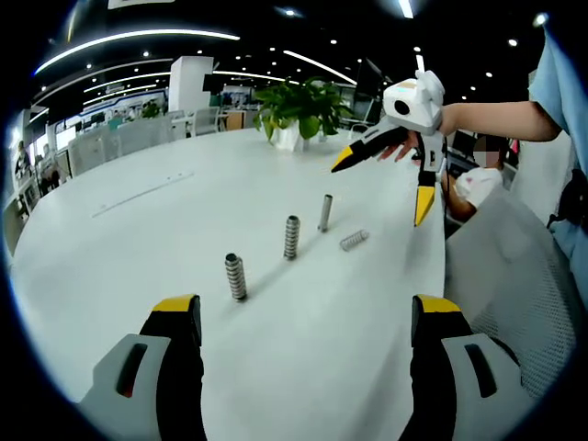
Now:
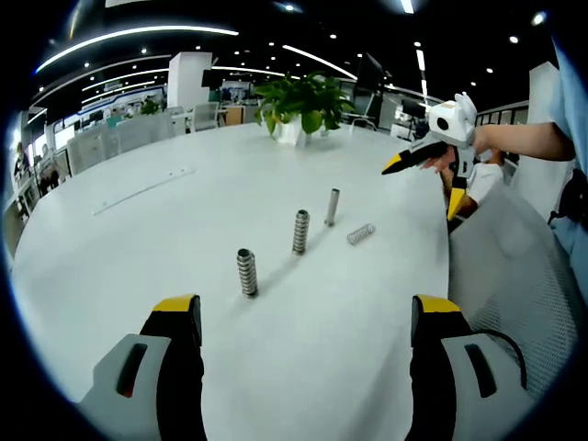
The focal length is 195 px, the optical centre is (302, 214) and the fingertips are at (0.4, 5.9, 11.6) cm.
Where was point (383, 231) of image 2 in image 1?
[377, 237]
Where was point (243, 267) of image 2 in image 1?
[231, 272]
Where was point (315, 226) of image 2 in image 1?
[307, 232]
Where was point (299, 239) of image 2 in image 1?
[290, 244]
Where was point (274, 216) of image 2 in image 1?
[269, 220]
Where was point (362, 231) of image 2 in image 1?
[355, 237]
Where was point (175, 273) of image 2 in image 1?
[169, 275]
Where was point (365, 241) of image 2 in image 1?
[358, 246]
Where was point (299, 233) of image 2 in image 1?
[289, 239]
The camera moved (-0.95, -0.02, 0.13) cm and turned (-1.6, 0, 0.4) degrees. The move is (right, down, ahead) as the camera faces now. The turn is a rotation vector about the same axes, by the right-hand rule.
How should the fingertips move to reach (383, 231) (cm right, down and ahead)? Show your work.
In image 1: (377, 237)
Lens distortion: small
Without the rotation = (377, 237) rotated by (1.6, 0, -0.4) degrees = (377, 231)
Disparity in x = 377 - 383 = -6 px, too small to triangulate
Depth ≈ 29.2 cm
Right of the camera ≈ 12.9 cm
Down from the camera ≈ 2.8 cm
From the fingertips = (right, down, depth) - fingertips = (12.9, 2.8, 29.2) - (0.4, 5.9, 11.6) = (12.5, -3.1, 17.6) cm
Would the fingertips close on that exact spot? no
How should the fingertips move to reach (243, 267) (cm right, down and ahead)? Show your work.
In image 1: (231, 272)
Lens distortion: too large to triangulate
Depth ≈ 15.3 cm
Right of the camera ≈ -5.0 cm
Down from the camera ≈ 4.4 cm
From the fingertips = (right, down, depth) - fingertips = (-5.0, 4.4, 15.3) - (0.4, 5.9, 11.6) = (-5.4, -1.5, 3.7) cm
Would the fingertips close on that exact spot? no
